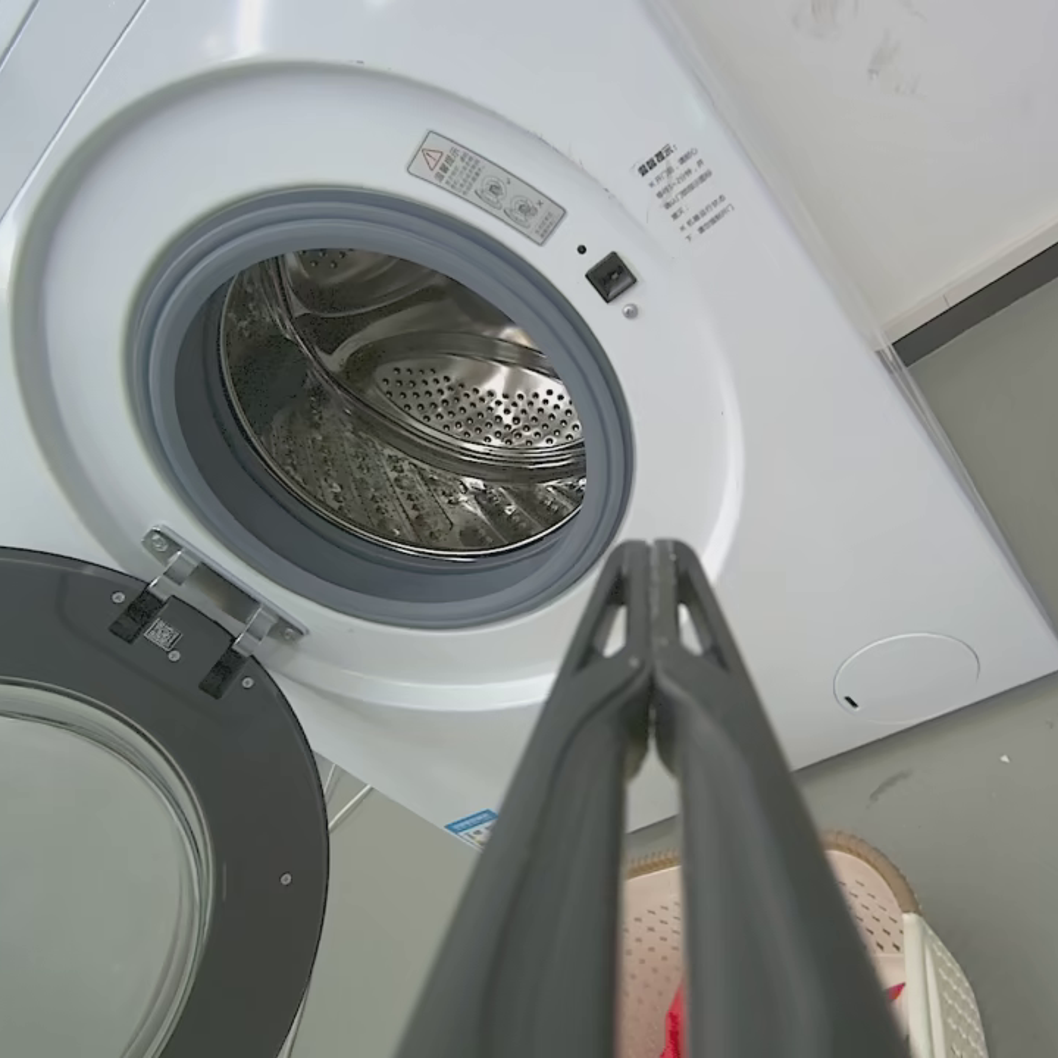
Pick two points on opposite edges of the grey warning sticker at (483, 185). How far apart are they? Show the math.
Actual size ≈ 8.3 cm
Edge pixels: (418, 149), (557, 227)
Apparent size = √((557 − 418)² + (227 − 149)²) = 159 px
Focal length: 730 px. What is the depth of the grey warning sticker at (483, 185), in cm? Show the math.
Depth = focal length × actual size / apparent size = 730 × 8.3 / 159 = 38.1 cm
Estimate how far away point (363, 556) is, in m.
0.628
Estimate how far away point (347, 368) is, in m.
0.887
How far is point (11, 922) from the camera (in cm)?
44.2
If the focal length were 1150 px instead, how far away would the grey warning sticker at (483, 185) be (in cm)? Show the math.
Depth = focal length × actual size / apparent size = 1150 × 8.3 / 159 = 60.0 cm
